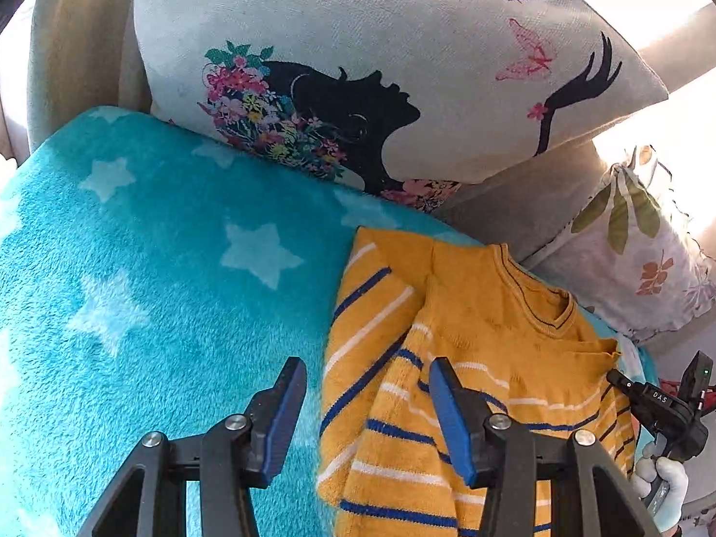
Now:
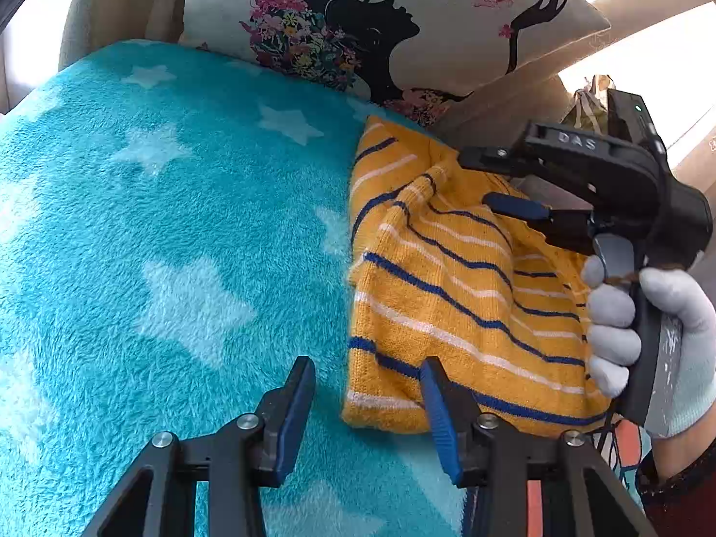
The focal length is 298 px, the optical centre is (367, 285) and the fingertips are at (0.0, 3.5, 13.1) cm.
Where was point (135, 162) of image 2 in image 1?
[93, 335]
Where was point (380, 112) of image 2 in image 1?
[376, 206]
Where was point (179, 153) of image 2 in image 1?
[135, 319]
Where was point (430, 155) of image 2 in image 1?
[432, 271]
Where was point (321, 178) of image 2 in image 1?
[292, 345]
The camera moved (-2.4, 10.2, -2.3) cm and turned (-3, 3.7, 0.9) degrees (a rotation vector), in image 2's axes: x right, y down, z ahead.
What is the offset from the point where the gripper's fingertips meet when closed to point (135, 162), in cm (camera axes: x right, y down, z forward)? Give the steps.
Same point in image 1: (93, 335)
Lens distortion: too large to triangulate
Depth by eye ≈ 13.0 cm
Right of the camera ≈ -14.3 cm
Down from the camera ≈ -7.6 cm
Offset = (right, down, depth) − fingertips = (-14.3, -7.6, 13.0) − (0.0, 3.5, 13.1) = (-14.3, -11.1, -0.1) cm
Would the fingertips close on that exact spot? no
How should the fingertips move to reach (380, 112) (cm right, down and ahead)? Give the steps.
Same point in image 1: (376, 206)
Lens distortion: too large to triangulate
Depth by eye ≈ 28.2 cm
Right of the camera ≈ 1.4 cm
Down from the camera ≈ -18.7 cm
Offset = (right, down, depth) − fingertips = (1.4, -18.7, 28.2) − (0.0, 3.5, 13.1) = (1.4, -22.2, 15.1) cm
Would the fingertips close on that exact spot? no
